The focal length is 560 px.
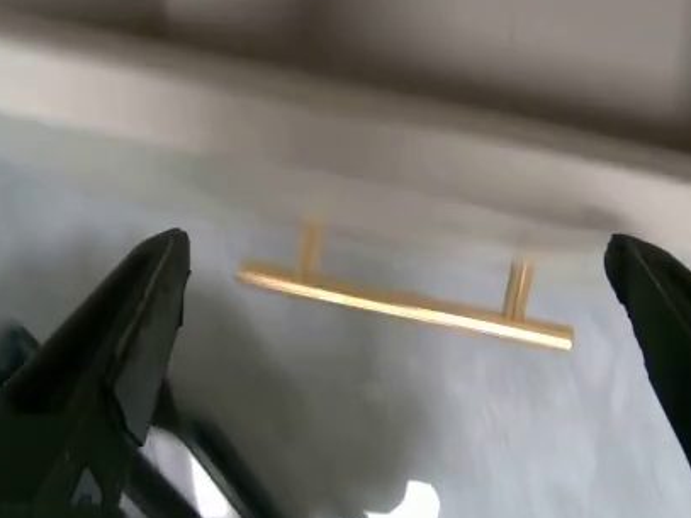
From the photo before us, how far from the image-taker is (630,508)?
2.217 feet

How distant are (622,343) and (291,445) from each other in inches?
17.32

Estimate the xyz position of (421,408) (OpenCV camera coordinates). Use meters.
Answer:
(0.097, 0.189, 0.701)

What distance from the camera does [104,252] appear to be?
72.8 centimetres

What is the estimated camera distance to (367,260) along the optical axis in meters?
0.705

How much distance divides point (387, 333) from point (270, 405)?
0.176 metres

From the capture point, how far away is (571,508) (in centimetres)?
68.0

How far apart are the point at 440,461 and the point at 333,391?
0.160 metres

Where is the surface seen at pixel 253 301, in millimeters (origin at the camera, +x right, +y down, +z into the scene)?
(-116, 54, 712)

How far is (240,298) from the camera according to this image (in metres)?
0.713

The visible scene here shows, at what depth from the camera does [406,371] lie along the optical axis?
0.703m

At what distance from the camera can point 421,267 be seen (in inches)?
27.66

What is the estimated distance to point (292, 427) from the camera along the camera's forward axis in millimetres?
713

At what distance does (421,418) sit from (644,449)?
0.280 m

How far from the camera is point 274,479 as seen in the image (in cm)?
71.2

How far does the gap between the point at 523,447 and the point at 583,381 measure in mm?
112

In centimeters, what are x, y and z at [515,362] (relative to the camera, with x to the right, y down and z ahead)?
(21.5, 13.1, 69.6)

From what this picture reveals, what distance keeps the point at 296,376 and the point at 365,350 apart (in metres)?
0.095
